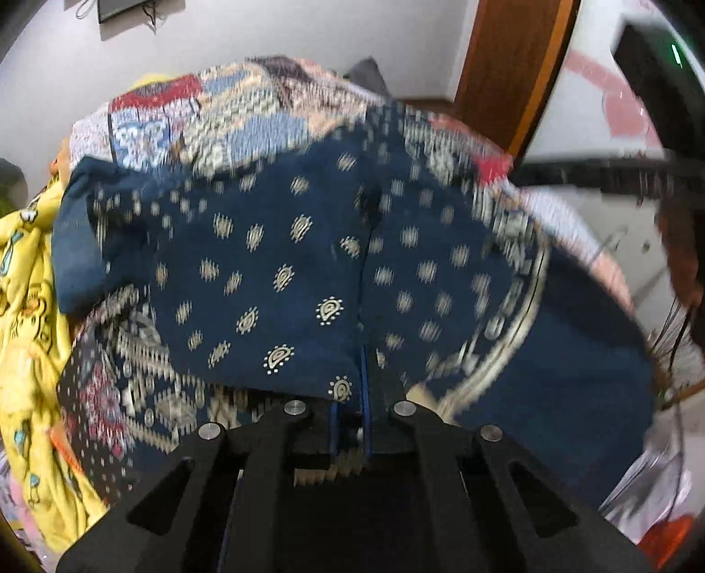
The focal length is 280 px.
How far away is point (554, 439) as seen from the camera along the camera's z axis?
0.337ft

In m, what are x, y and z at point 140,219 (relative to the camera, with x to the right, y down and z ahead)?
(-0.208, -0.065, 0.207)

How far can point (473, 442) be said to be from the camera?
6.7 cm

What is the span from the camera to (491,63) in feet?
4.260

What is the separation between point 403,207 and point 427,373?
0.128 m

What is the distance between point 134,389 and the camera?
17.3 cm

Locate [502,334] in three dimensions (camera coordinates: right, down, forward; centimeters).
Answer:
(9.1, 3.0, 15.0)

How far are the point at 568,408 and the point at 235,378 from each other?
183mm

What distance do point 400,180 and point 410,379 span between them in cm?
17.2

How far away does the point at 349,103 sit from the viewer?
0.515 m

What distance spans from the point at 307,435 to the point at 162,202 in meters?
0.261

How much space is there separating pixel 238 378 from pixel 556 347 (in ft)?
0.611

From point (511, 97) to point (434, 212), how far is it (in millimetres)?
1948

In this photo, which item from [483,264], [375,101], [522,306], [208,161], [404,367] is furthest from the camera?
[375,101]

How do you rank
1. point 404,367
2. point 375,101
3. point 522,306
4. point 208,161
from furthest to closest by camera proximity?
point 375,101, point 208,161, point 522,306, point 404,367

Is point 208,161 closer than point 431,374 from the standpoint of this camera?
No

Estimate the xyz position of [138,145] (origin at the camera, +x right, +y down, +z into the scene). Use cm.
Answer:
(-41.6, -27.1, 36.5)

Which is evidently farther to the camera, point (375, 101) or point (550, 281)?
point (375, 101)

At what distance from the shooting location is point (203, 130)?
37.7 centimetres

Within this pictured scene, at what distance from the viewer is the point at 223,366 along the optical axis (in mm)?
126

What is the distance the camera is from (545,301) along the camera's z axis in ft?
0.534

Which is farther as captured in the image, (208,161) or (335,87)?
(335,87)

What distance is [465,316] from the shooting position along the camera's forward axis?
0.517ft
